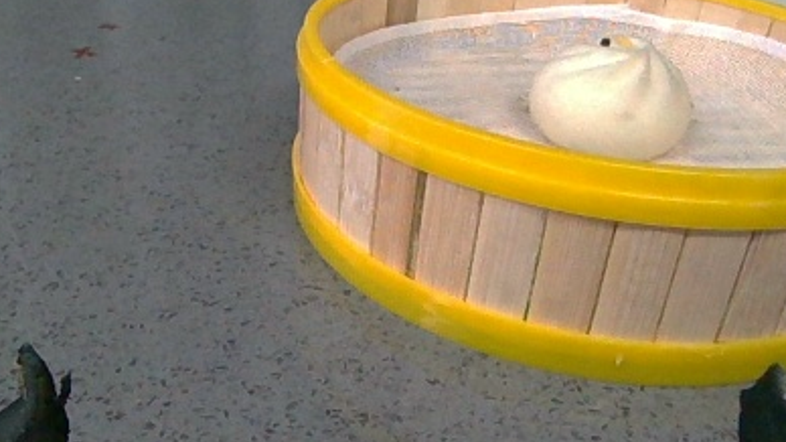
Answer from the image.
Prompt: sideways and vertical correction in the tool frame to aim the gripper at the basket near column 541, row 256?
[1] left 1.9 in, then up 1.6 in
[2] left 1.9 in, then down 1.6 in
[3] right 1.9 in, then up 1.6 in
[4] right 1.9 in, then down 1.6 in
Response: 4

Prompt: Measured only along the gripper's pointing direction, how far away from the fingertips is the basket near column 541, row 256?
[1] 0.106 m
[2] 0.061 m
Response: 1

